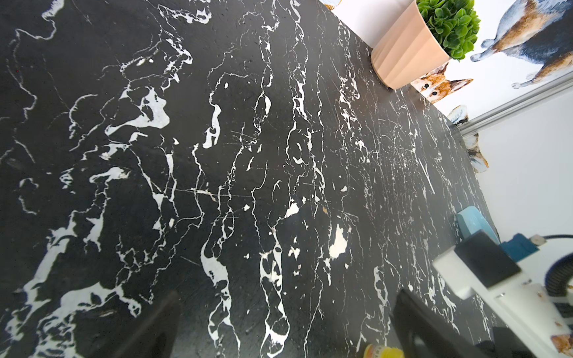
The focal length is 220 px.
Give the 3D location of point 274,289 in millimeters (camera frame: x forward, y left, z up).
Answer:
(202, 11, -94)

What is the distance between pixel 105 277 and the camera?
0.470ft

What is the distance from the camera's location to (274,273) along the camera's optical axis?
0.21 m

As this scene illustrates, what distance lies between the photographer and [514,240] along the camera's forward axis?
16.5 centimetres

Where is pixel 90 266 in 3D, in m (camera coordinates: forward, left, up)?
(0.141, 0.124, -0.052)

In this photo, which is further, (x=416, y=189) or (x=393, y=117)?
(x=393, y=117)

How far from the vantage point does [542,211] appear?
59.0 cm

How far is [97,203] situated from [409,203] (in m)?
0.43

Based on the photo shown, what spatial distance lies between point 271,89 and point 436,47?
0.35 m

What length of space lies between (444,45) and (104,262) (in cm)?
58.8

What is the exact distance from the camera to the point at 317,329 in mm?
213

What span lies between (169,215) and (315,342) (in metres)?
0.17

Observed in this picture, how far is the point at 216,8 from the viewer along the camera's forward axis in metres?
0.29

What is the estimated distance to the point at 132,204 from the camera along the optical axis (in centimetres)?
16.4

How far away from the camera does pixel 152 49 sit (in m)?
0.22

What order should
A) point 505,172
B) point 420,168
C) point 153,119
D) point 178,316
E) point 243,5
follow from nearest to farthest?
point 178,316 < point 153,119 < point 243,5 < point 420,168 < point 505,172

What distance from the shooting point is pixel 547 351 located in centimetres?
12.9

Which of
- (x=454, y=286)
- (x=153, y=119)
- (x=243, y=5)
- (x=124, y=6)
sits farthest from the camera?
(x=243, y=5)

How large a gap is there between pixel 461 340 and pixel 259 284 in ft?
0.51

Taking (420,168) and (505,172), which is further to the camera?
(505,172)

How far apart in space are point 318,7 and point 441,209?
0.48 metres

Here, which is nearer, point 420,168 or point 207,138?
point 207,138

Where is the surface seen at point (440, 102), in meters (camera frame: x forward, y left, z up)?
(0.718, -0.506, 0.236)
